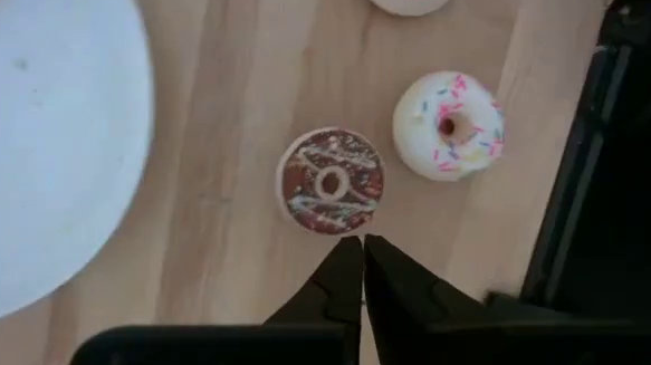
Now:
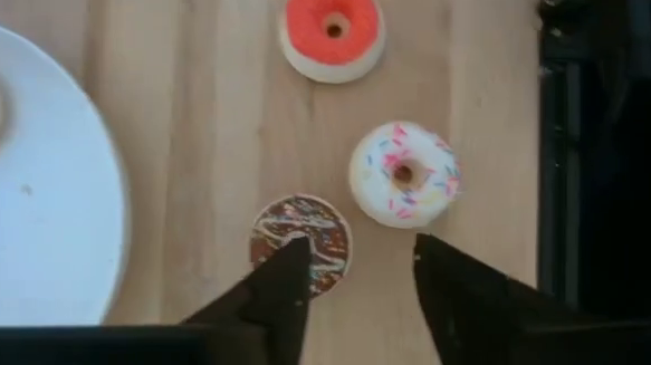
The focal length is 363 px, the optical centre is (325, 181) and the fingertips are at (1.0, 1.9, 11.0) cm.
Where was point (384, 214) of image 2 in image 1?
[423, 163]
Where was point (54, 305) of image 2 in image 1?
[56, 201]
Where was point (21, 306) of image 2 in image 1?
[16, 196]
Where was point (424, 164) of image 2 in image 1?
[473, 121]
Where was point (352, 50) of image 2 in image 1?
out of view
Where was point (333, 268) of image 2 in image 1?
[366, 208]
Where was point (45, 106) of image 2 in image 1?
out of view
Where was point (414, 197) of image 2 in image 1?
[458, 152]
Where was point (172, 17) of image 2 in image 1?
out of view
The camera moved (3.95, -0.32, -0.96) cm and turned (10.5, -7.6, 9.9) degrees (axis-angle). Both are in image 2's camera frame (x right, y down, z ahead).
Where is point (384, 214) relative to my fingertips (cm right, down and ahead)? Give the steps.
In image 1: (423, 163)
Lens distortion: small
Corrected for the turn = (423, 163) rotated by (-10.5, 7.6, -9.9) degrees = (478, 208)
Parallax in x = 478 − 384 = 94 px
Pixels from centre = 478 − 325 = 153 px
Depth = (focal length × move right − pixels from centre × move ahead) ÷ parallax = (363 × 3.95 − 153 × (-0.96)) ÷ 94 = (1433.85 − (-146.88)) ÷ 94 = 1580.73 ÷ 94 = 16.8 cm
Right of the camera = (x − centre x) × depth ÷ focal length = (384 − 325) × 16.8 ÷ 363 = 2.7 cm
Down from the camera = (y − centre y) × depth ÷ focal length = (214 − 181) × 16.8 ÷ 363 = 1.5 cm
From the fingertips = (right, down, depth) − fingertips = (2.7, 1.5, 16.8) − (1.0, 1.9, 11.0) = (1.7, -0.4, 5.8) cm
Would closing now pinch that exact spot? no
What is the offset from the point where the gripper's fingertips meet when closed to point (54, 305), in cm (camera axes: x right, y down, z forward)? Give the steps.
In image 1: (56, 201)
Lens distortion: small
Corrected for the turn = (56, 201) rotated by (-10.5, 7.6, -9.9) degrees = (128, 305)
Parallax in x = 128 − 54 = 74 px
Pixels from centre = 128 − 325 = -197 px
Depth = (focal length × move right − pixels from centre × move ahead) ÷ parallax = (363 × 3.95 − (-197) × (-0.96)) ÷ 74 = (1433.85 − 189.12) ÷ 74 = 1244.73 ÷ 74 = 16.8 cm
Right of the camera ≈ -12.8 cm
Down from the camera ≈ 5.8 cm
From the fingertips = (right, down, depth) − fingertips = (-12.8, 5.8, 16.8) − (1.0, 1.9, 11.0) = (-13.8, 3.9, 5.8) cm
Would closing now pinch that exact spot? no
